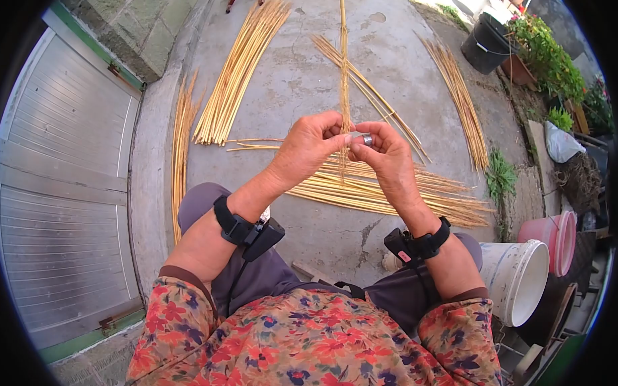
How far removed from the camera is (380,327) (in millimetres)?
218

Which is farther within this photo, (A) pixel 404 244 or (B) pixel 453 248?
(A) pixel 404 244

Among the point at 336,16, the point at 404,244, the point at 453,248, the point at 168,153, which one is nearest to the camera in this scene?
the point at 453,248

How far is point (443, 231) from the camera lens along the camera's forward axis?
238 millimetres

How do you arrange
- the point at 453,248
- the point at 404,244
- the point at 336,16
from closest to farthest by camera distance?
1. the point at 453,248
2. the point at 404,244
3. the point at 336,16

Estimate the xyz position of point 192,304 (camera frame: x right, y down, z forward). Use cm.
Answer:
(-14.0, 13.5, 19.2)

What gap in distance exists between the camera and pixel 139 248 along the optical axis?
657 millimetres

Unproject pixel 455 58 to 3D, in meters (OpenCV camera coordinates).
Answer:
(0.926, -0.832, 0.833)

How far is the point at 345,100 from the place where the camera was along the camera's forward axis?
244 millimetres

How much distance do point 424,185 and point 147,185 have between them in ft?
3.751

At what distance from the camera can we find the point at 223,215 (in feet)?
0.789

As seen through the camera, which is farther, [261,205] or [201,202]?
[201,202]

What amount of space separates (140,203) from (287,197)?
2.161 ft

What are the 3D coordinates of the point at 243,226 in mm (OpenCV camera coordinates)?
(-81, 42, 247)

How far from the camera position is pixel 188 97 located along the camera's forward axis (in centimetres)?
75.1

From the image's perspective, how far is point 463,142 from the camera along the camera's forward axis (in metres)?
0.749

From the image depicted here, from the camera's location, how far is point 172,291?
0.620 ft

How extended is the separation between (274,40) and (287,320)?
43.42 inches

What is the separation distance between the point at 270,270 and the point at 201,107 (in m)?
0.783

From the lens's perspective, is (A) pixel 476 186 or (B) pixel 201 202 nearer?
(B) pixel 201 202

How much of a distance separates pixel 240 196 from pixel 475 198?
979 millimetres

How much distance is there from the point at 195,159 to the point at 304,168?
703 mm

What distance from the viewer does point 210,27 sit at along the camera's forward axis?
83.7cm
